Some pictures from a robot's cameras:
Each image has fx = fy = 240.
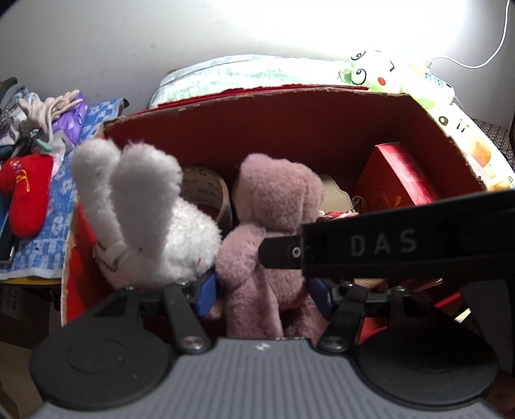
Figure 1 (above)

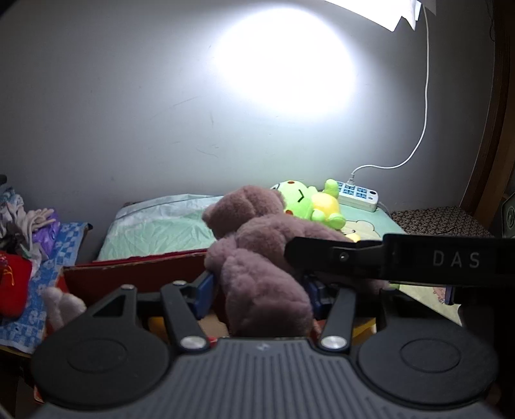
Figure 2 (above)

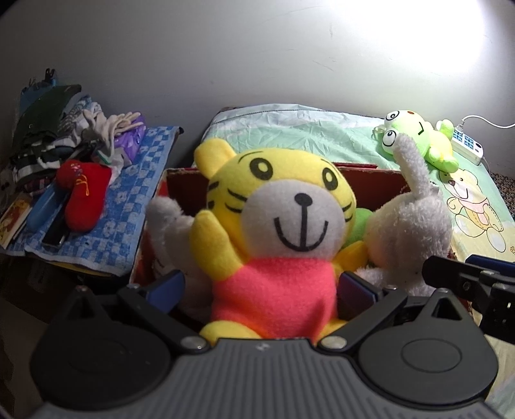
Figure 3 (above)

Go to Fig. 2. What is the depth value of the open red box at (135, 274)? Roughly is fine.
26cm
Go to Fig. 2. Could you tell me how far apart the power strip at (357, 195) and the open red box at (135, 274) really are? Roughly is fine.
62cm
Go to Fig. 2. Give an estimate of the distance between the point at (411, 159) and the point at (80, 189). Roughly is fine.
118cm
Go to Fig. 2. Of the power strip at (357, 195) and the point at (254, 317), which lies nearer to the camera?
The point at (254, 317)
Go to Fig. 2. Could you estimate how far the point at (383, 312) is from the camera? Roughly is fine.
7cm
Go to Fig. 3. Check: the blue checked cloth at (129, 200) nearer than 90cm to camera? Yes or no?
Yes
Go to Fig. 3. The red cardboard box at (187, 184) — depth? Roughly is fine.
25cm
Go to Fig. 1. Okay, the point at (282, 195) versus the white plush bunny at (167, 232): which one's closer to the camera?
The white plush bunny at (167, 232)
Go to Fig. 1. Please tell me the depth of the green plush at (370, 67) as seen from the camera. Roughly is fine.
37cm
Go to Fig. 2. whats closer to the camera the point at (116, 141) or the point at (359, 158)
The point at (116, 141)
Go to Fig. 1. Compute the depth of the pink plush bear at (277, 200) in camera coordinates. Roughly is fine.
15cm
